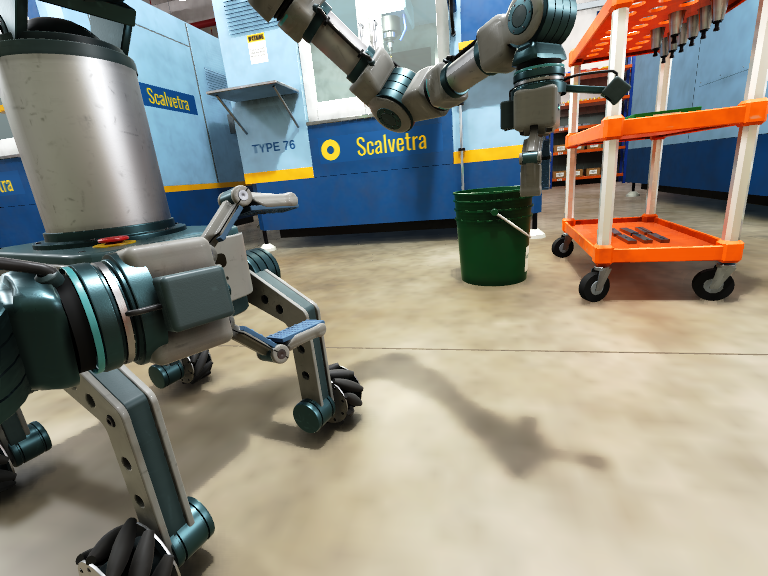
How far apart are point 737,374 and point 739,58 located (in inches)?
102.36

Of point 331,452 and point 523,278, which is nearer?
point 331,452

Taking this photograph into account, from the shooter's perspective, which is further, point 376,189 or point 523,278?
point 376,189

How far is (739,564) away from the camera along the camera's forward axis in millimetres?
428

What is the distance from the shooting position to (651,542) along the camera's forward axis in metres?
0.461

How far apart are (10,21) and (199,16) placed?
13891mm

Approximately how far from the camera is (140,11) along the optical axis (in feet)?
9.398

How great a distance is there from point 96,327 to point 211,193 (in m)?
3.816

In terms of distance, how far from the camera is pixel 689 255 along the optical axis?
1.124 meters

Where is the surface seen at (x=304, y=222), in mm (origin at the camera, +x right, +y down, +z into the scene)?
(-553, -456, 2659)

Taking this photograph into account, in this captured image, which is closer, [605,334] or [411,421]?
[411,421]

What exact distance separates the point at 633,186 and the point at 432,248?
3014mm

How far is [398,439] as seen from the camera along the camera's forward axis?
68.2cm

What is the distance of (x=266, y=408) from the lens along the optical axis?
815mm

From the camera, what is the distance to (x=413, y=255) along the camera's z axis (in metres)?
2.181

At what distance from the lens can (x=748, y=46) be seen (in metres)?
2.222

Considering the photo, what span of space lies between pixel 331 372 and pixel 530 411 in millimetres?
384

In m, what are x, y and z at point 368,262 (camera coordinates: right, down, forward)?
(-0.086, -0.141, 2.112)

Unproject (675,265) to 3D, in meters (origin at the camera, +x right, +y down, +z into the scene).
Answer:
(1.173, -0.091, 1.536)

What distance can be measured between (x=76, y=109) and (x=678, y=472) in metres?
0.955

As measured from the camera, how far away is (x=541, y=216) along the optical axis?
3224 mm

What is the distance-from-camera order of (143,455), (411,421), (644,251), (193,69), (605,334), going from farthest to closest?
(193,69), (644,251), (605,334), (411,421), (143,455)

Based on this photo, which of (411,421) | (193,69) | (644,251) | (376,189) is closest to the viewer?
(411,421)
